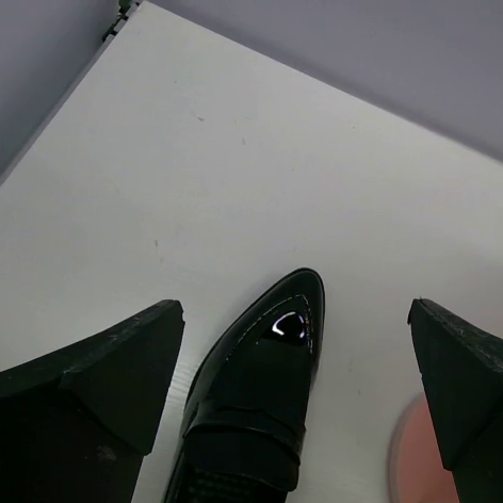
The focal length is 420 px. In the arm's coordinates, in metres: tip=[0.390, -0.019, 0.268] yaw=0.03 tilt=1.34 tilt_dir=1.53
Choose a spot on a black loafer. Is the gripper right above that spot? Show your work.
Black loafer: at (248, 394)
Spot straight below the gripper: (236, 384)
Gap right in the picture ≈ 0.009 m
Gap up in the picture ≈ -0.008 m
Picture right, in the arm's axes = (cos(yaw), sin(yaw)) = (cos(0.03), sin(0.03)) = (1.000, 0.030)
Picture up, in the arm's axes = (-sin(yaw), cos(yaw)) = (-0.030, 1.000)
Move = gap right × picture right + gap up × picture up = 0.009 × (1.000, 0.030) + (-0.008) × (-0.030, 1.000) = (0.009, -0.008) m
Goal = tip + move = (0.390, -0.019) + (0.009, -0.008) = (0.399, -0.027) m
Length of the move = √(0.009² + (-0.008)²) = 0.012 m
Lined up (within 0.02 m)? 0.012 < 0.02, so yes
